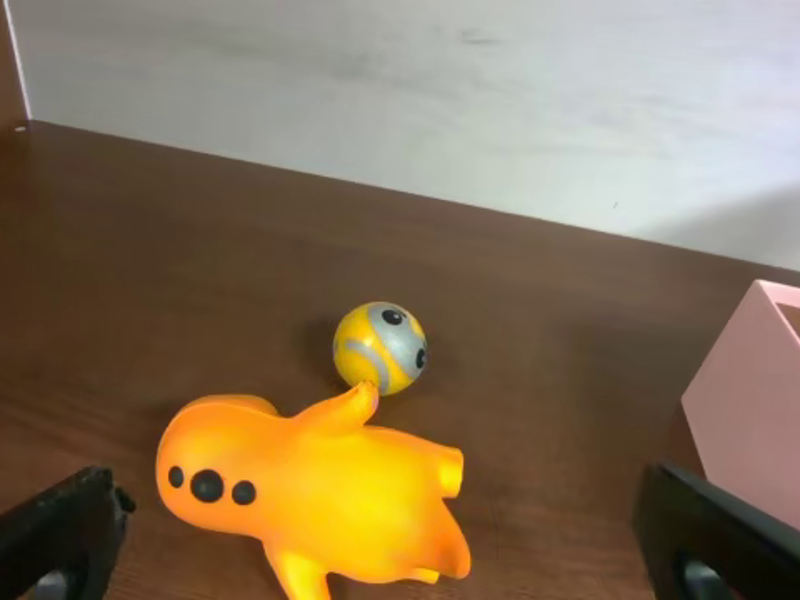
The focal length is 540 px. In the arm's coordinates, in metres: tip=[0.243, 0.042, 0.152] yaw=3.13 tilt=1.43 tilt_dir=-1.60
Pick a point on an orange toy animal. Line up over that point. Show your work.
Orange toy animal: pixel (312, 482)
Going straight down, the gripper lands: below the image
Offset right in the image ≈ -0.014 m
Offset up in the image ≈ 0.077 m
Image right, in the arm's axes = (cos(yaw), sin(yaw)) = (cos(3.13), sin(3.13)) = (-1.000, 0.012)
Image up, in the arm's axes = (-sin(yaw), cos(yaw)) = (-0.012, -1.000)
Move = offset right × image right + offset up × image up = -0.014 × (-1.000, 0.012) + 0.077 × (-0.012, -1.000) = (0.013, -0.077) m
New position = tip + move = (0.243, 0.042) + (0.013, -0.077) = (0.256, -0.035) m
Length of the move = √(0.013² + (-0.077)²) = 0.078 m
Lined up before moving (within 0.02 m)? 0.078 ≥ 0.02, so no
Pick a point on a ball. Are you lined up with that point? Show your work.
Ball: pixel (379, 339)
Going straight down, the gripper lands: below the image
Offset right in the image ≈ 0.013 m
Offset up in the image ≈ 0.181 m
Image right, in the arm's axes = (cos(yaw), sin(yaw)) = (cos(3.13), sin(3.13)) = (-1.000, 0.012)
Image up, in the arm's axes = (-sin(yaw), cos(yaw)) = (-0.012, -1.000)
Move = offset right × image right + offset up × image up = 0.013 × (-1.000, 0.012) + 0.181 × (-0.012, -1.000) = (-0.015, -0.181) m
New position = tip + move = (0.243, 0.042) + (-0.015, -0.181) = (0.228, -0.139) m
Length of the move = √((-0.015)² + (-0.181)²) = 0.182 m
Lined up (within 0.02 m)? 0.182 ≥ 0.02, so no
